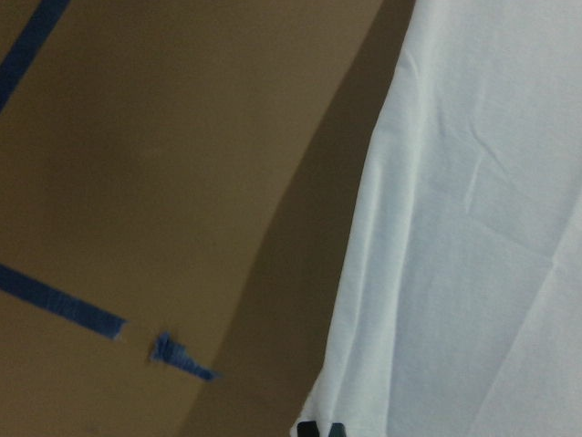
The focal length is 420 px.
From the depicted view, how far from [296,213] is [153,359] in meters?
0.091

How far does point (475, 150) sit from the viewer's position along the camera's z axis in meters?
0.217

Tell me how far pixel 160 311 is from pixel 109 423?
0.052 meters

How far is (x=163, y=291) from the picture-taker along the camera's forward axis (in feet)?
0.618

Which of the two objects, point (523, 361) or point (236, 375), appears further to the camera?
point (523, 361)

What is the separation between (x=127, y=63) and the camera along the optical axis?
190 mm

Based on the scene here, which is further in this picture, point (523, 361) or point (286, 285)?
point (523, 361)

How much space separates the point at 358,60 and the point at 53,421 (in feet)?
0.703

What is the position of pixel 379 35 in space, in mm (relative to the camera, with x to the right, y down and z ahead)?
(44, -91, 211)

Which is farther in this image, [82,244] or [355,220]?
[355,220]

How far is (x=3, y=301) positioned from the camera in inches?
6.96

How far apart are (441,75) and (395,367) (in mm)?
147

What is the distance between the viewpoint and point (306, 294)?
0.653ft

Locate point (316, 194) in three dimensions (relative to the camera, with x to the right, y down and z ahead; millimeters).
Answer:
(12, -11, 202)

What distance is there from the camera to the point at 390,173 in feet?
0.675

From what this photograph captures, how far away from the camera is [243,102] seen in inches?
7.80

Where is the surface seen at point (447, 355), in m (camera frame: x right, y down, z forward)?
(0.078, 0.068, 0.211)

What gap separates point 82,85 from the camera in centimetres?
18.6

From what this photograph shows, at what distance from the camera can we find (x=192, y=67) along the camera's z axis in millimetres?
195

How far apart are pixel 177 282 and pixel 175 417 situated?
6.0 cm

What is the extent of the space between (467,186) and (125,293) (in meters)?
0.172
